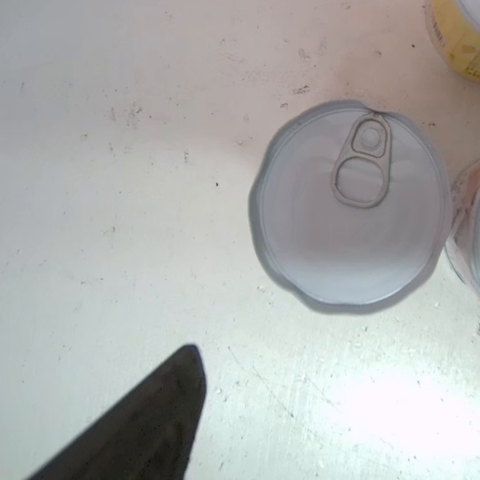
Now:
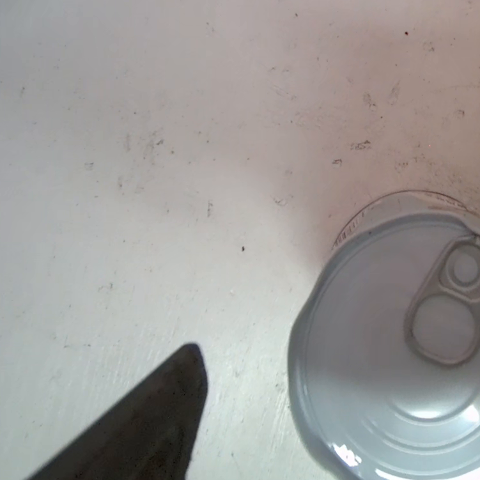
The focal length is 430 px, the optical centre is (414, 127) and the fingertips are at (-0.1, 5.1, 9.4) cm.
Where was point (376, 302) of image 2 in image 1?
[308, 171]
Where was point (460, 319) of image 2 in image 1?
[371, 173]
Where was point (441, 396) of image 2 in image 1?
[364, 230]
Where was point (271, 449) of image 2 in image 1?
[259, 338]
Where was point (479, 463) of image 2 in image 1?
[397, 274]
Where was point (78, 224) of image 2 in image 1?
[81, 184]
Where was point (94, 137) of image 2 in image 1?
[85, 114]
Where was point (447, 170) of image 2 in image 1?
[373, 99]
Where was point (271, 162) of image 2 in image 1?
[231, 113]
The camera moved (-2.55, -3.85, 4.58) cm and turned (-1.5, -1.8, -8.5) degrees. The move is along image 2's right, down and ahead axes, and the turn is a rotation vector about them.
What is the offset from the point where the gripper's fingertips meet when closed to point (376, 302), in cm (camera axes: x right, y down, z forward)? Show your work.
Same point in image 1: (308, 171)
Lens distortion: small
Corrected for the turn = (308, 171) rotated by (1.5, 1.8, 8.5) degrees = (318, 144)
Disparity in y = 144 - 302 = -158 px
Pixels from centre = 144 - 127 = 17 px
Depth = (focal length · move down - pixels from centre · move ahead) / disparity = (430 · (-3.85) - 17 · 4.58) / (-158) = (-1655.5 - 77.86) / (-158) = -1733.36 / (-158) = 11.0 cm
Right of the camera ≈ -1.0 cm
Down from the camera ≈ 4.2 cm
From the fingertips = (right, down, depth) - fingertips = (-1.0, 4.2, 11.0) - (-0.1, 5.1, 9.4) = (-0.9, -0.9, 1.6) cm
Between the fingers? no
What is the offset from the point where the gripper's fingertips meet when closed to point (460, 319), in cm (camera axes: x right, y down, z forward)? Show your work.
Same point in image 1: (371, 173)
Lens distortion: small
Corrected for the turn = (371, 173) rotated by (1.5, 1.8, 8.5) degrees = (379, 156)
Disparity in y = 156 - 319 = -163 px
Pixels from centre = 156 - 127 = 29 px
Depth = (focal length · move down - pixels from centre · move ahead) / disparity = (430 · (-3.85) - 29 · 4.58) / (-163) = (-1655.5 - 132.82) / (-163) = -1788.32 / (-163) = 11.0 cm
Right of the camera ≈ 1.2 cm
Down from the camera ≈ 4.6 cm
From the fingertips = (right, down, depth) - fingertips = (1.2, 4.6, 11.0) - (-0.1, 5.1, 9.4) = (1.3, -0.5, 1.6) cm
Between the fingers? no
